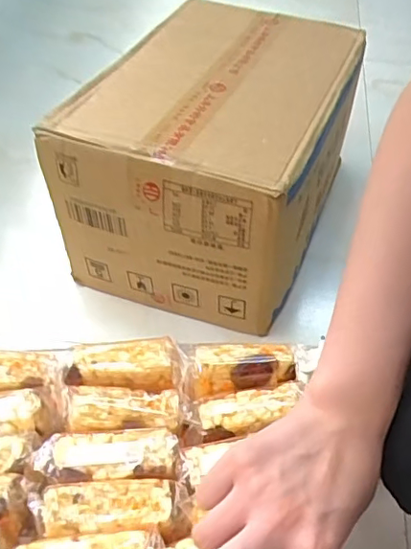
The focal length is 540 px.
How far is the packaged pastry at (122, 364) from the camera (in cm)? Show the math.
Edges: (64, 370), (180, 362)
Physical size ≈ 8.5 cm
Size in the image = √((180 - 64)² + (370 - 362)²) = 116 px
Depth = focal length · physical size / size in the image = 540 · 8.5 / 116 = 39.6 cm
